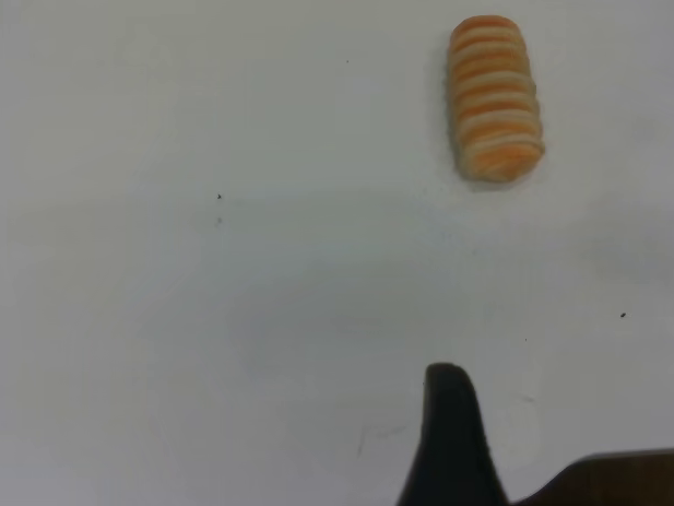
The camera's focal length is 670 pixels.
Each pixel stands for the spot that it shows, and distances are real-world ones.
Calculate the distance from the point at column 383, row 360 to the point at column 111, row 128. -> 0.282 m.
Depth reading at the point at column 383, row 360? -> 0.437 m.
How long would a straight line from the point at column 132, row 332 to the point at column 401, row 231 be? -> 0.198 m.
